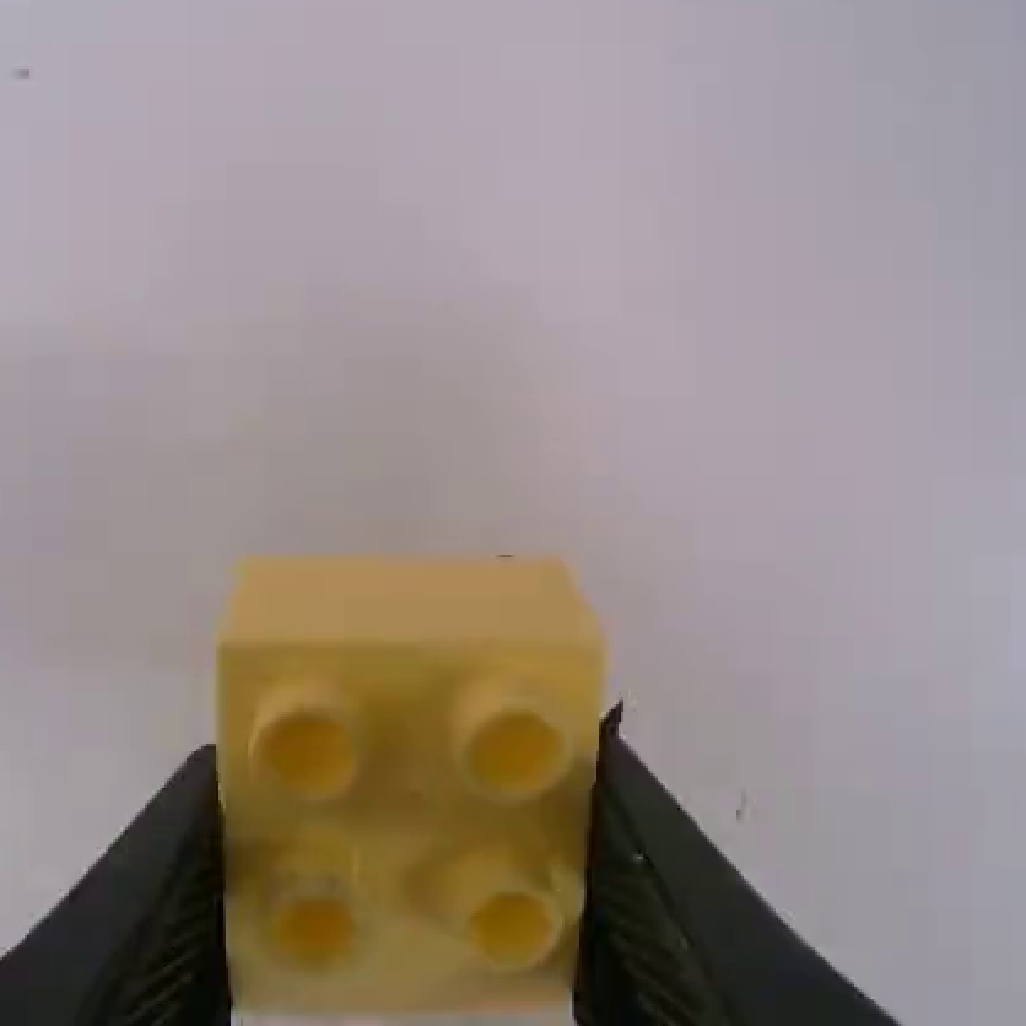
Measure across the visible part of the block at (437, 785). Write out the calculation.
True span ≈ 3.1 cm
Opposite edges: (222, 785), (590, 785)
Apparent span = 590 − 222 = 368 px
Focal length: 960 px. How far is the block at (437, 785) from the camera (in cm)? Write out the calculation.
Depth = focal length × true span ÷ apparent span = 960 × 3.1 ÷ 368 = 8.1 cm
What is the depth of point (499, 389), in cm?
15.5
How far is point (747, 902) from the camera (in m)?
0.06
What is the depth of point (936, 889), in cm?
15.9
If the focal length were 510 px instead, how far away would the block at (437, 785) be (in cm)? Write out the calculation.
Depth = focal length × true span ÷ apparent span = 510 × 3.1 ÷ 368 = 4.3 cm
